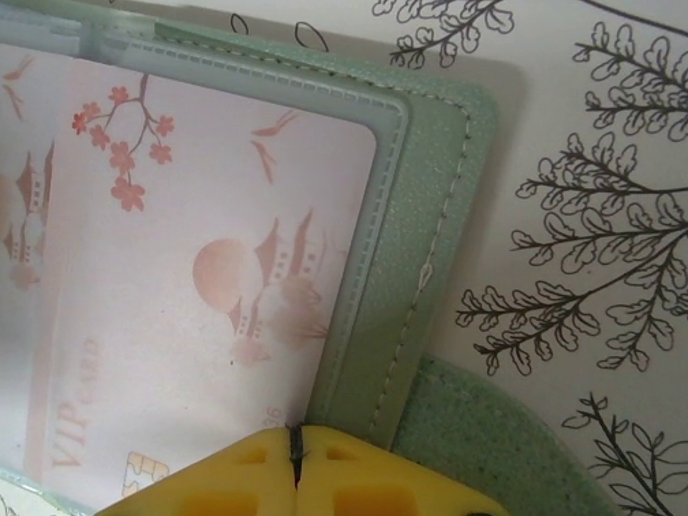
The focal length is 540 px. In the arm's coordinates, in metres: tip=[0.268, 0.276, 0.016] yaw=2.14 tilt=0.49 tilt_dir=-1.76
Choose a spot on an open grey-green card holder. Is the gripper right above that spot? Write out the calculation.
Open grey-green card holder: at (429, 224)
Spot straight below the gripper: (300, 448)
Gap right in the image: about 0.022 m
Gap up in the image: about 0.040 m
Image right, in the arm's axes = (cos(yaw), sin(yaw)) = (cos(2.14), sin(2.14)) = (-0.539, 0.842)
Image up, in the arm's axes = (-sin(yaw), cos(yaw)) = (-0.842, -0.539)
Move = gap right * image right + gap up * image up = 0.022 * (-0.539, 0.842) + 0.040 * (-0.842, -0.539) = (-0.046, -0.003) m
Target = tip + move = (0.268, 0.276) + (-0.046, -0.003) = (0.222, 0.273) m
Length of the move = sqrt((-0.046)^2 + (-0.003)^2) = 0.046 m
Lined up (within 0.02 m)? 0.046 >= 0.02, so no
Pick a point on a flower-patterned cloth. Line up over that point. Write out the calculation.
Flower-patterned cloth: at (584, 129)
Spot straight below the gripper: (300, 448)
Gap right in the image: about 0.043 m
Gap up in the image: about 0.054 m
Image right, in the arm's axes = (cos(yaw), sin(yaw)) = (cos(2.14), sin(2.14)) = (-0.539, 0.842)
Image up, in the arm's axes = (-sin(yaw), cos(yaw)) = (-0.842, -0.539)
Move = gap right * image right + gap up * image up = 0.043 * (-0.539, 0.842) + 0.054 * (-0.842, -0.539) = (-0.069, 0.007) m
Target = tip + move = (0.268, 0.276) + (-0.069, 0.007) = (0.199, 0.283) m
Length of the move = sqrt((-0.069)^2 + 0.007^2) = 0.069 m
Lined up before the move (within 0.02 m)? 0.069 >= 0.02, so no
